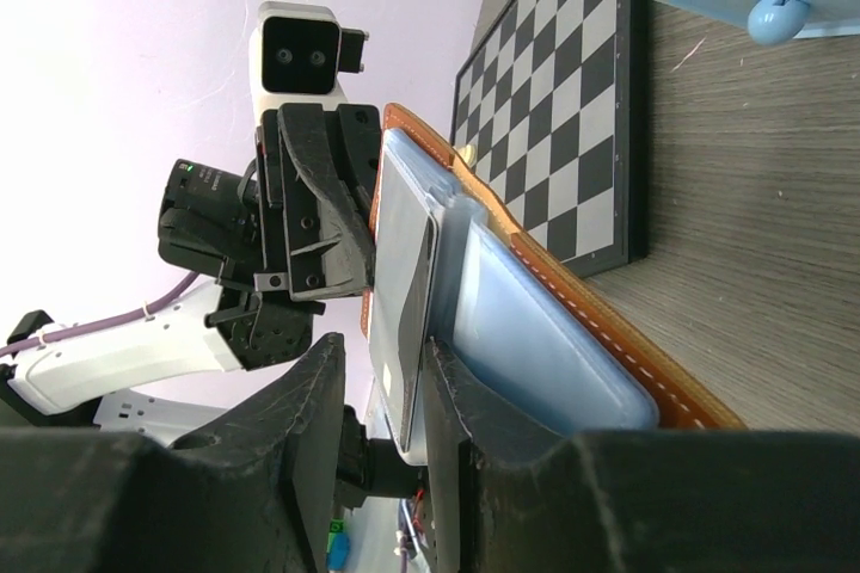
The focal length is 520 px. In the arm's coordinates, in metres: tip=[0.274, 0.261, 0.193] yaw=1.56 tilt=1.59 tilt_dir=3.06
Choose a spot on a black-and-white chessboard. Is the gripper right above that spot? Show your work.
Black-and-white chessboard: pixel (552, 78)
Where the gripper would land: (841, 436)
Gap right in the image ≈ -0.015 m
Gap up in the image ≈ 0.307 m
Image right, in the arm's axes = (cos(yaw), sin(yaw)) = (cos(1.56), sin(1.56)) = (0.011, 1.000)
Image up, in the arm's axes = (-sin(yaw), cos(yaw)) = (-1.000, 0.011)
Move = gap right * image right + gap up * image up = -0.015 * (0.011, 1.000) + 0.307 * (-1.000, 0.011) = (-0.307, -0.012) m
New position = tip + move = (0.274, 0.261) + (-0.307, -0.012) = (-0.033, 0.249) m
Distance to move = sqrt((-0.307)^2 + (-0.012)^2) = 0.307 m
Lined up (within 0.02 m)? 0.307 >= 0.02, so no
